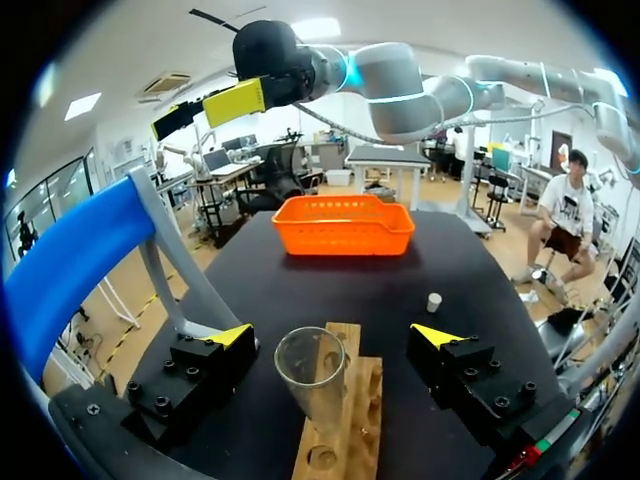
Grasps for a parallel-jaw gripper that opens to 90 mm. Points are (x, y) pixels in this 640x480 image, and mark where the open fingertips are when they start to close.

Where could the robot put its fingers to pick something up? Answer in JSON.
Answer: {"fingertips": [[420, 302], [443, 311]]}

